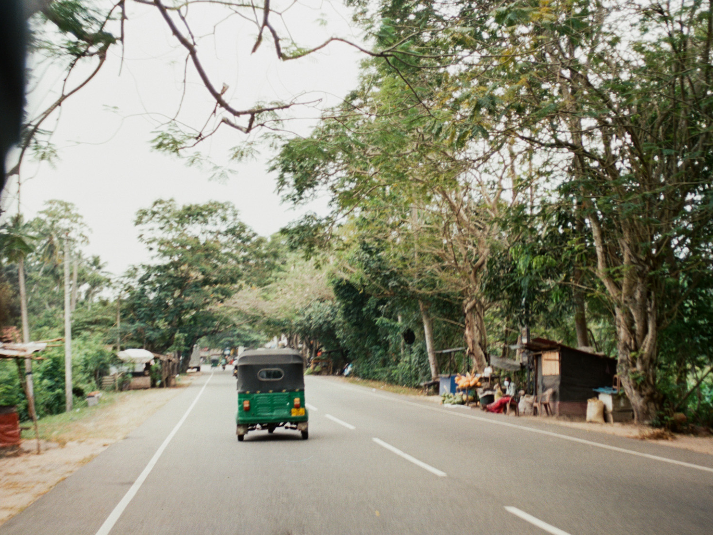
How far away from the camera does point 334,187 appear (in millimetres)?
15127

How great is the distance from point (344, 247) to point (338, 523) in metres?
19.4

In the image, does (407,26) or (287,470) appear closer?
(287,470)

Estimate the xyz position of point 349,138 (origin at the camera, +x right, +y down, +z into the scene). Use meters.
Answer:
(-0.10, -1.83, 9.99)

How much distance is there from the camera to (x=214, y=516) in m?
7.10

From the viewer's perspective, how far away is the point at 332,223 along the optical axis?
1838 cm

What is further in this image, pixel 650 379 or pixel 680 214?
pixel 650 379

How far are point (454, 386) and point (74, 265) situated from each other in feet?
79.4

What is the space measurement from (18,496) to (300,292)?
39929mm

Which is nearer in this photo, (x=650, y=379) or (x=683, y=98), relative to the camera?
(x=683, y=98)

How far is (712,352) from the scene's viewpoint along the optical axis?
1672 cm

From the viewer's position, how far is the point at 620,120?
45.4 feet

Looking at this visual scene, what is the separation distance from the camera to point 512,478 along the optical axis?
891 centimetres

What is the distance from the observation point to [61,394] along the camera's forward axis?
94.0 feet

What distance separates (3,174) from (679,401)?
1768 cm

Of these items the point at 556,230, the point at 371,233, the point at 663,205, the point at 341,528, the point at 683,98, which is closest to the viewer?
the point at 341,528

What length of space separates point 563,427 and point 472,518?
1045 cm

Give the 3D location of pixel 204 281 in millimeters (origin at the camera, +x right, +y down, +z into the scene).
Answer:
(-10833, 1015, 49576)

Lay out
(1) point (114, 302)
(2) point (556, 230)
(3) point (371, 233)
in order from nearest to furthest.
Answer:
(2) point (556, 230), (3) point (371, 233), (1) point (114, 302)

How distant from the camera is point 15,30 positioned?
1895mm

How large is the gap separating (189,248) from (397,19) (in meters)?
37.3

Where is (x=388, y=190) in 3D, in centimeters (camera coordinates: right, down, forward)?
(88, -214, 1949)

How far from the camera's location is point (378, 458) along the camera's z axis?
11.1m
